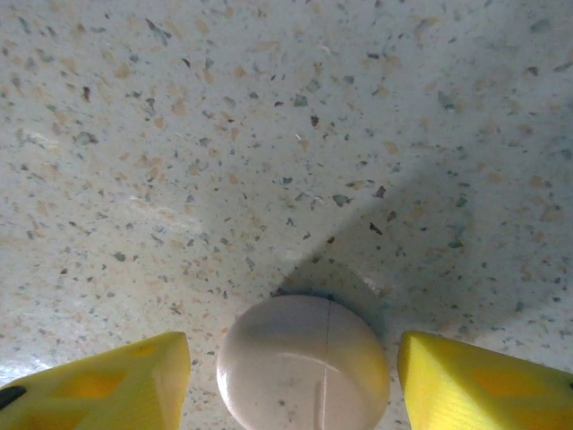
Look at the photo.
The camera sees the pink case located at (303,364) at a depth of 8.7 cm.
Seen from the camera, the surface at (231,184) lies further off than the surface at (438,36) by about 2.1 cm.
From the viewpoint of this photo, the surface at (401,411) is 11.6 cm away.
Straight-line distance, the pink case located at (303,364) to the surface at (331,238): 3.3 cm.
Along the camera's viewing axis, the surface at (453,191) is 8.5 cm out.
The distance of the surface at (193,156) from the surface at (453,191) is about 6.6 cm.
